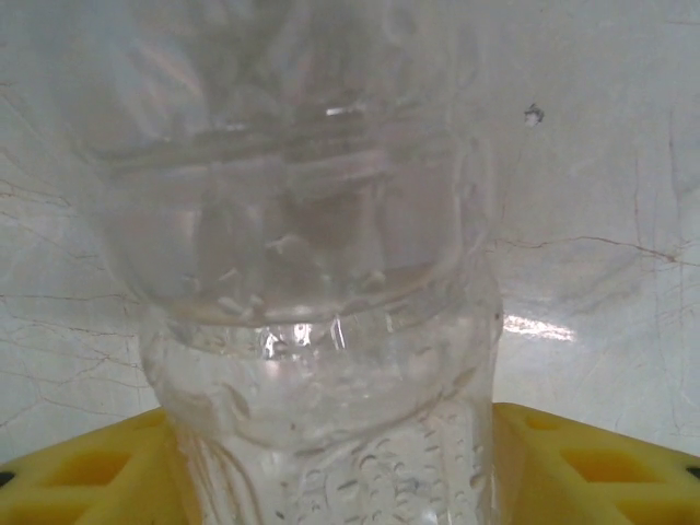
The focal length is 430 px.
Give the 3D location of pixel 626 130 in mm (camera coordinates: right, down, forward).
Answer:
(64, -30, 97)

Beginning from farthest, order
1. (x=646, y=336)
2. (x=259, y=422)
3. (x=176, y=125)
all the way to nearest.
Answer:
1. (x=646, y=336)
2. (x=176, y=125)
3. (x=259, y=422)

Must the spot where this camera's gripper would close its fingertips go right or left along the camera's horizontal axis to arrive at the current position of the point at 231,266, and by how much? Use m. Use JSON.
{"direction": "left", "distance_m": 0.024}

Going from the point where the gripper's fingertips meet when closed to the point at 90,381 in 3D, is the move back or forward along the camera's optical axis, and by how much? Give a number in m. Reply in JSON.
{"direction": "forward", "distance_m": 0.029}

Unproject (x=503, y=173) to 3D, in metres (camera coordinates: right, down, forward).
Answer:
(0.037, -0.021, 0.100)

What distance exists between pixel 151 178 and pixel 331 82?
47 millimetres

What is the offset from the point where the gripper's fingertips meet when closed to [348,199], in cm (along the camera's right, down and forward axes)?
(0.0, -4.9, 0.1)

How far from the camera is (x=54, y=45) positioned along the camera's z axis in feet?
0.294

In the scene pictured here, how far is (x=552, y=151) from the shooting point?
3.87 inches

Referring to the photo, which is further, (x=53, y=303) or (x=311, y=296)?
(x=53, y=303)

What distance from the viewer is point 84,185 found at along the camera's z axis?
0.330 feet

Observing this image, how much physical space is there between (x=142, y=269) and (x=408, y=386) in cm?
7.1

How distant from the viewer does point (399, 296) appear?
0.270 ft

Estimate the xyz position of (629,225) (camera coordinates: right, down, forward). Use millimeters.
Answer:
(71, -9, 105)

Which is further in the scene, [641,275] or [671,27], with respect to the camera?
[641,275]

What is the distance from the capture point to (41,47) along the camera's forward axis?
0.294 ft

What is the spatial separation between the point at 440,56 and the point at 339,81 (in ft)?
0.072

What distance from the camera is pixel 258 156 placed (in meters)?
0.095

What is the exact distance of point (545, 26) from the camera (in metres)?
0.089

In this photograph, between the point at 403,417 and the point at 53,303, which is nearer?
the point at 403,417

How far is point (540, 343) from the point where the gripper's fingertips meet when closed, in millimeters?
61

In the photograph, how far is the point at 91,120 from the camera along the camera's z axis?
0.312ft

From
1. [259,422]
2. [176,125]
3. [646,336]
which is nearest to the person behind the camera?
[259,422]

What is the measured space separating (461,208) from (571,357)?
0.056 meters

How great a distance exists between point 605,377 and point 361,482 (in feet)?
0.283

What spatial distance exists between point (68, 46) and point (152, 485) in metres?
0.088

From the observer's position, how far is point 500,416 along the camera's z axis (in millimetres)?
82
